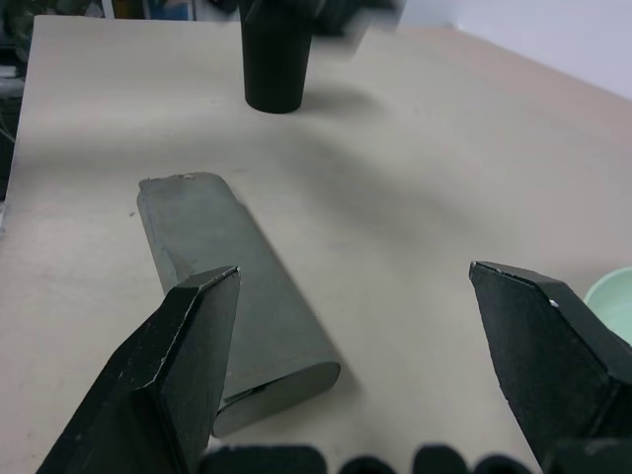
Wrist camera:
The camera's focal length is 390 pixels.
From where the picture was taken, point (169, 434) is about 0.062 m away.
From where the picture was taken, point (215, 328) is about 0.085 m away.
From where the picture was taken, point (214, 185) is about 0.249 m away.
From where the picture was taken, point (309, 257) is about 0.236 m away.
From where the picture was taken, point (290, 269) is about 0.228 m away.
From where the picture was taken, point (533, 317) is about 0.075 m away.
